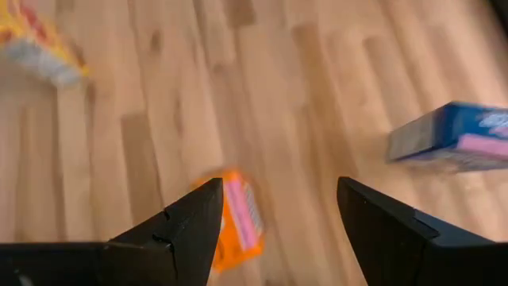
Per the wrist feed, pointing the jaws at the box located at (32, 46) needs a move up.
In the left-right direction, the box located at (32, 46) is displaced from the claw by 270 mm to the left.
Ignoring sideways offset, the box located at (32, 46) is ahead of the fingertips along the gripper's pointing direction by 216 mm.
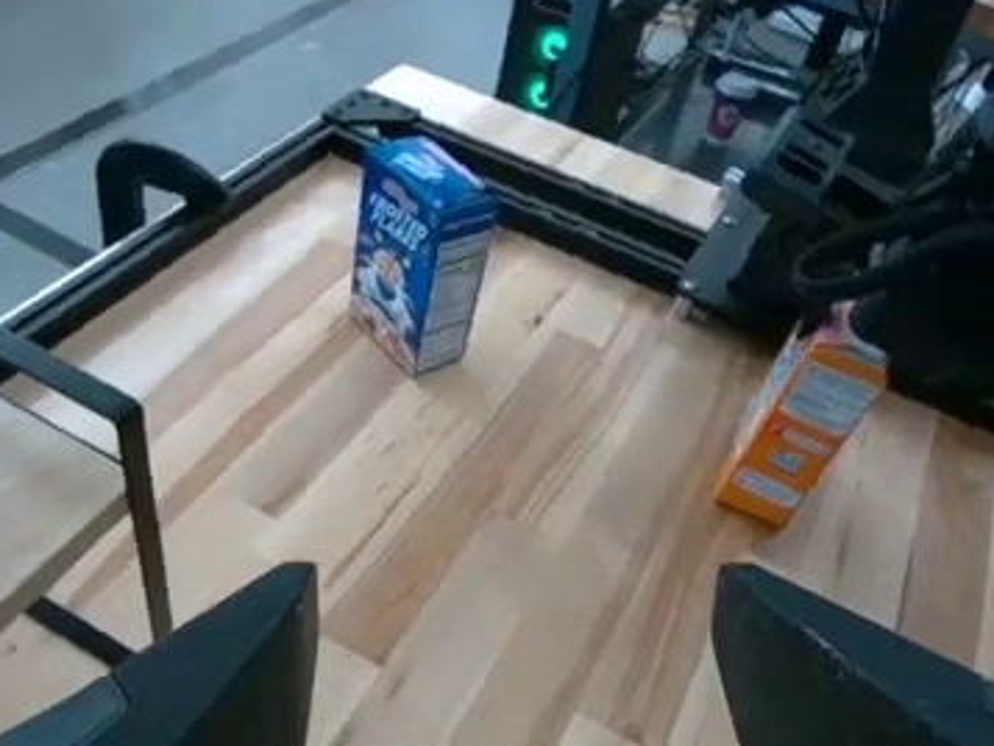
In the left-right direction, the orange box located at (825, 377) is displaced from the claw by 177 mm to the right.
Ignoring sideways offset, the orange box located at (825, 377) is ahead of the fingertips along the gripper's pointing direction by 336 mm.
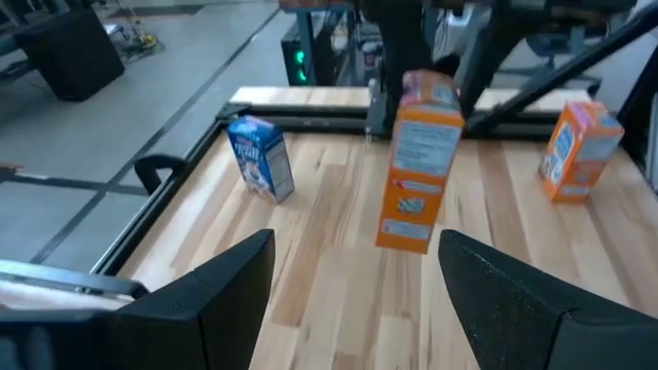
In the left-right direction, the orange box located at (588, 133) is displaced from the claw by 297 mm to the right.
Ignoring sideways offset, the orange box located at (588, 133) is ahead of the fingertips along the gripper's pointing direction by 298 mm.
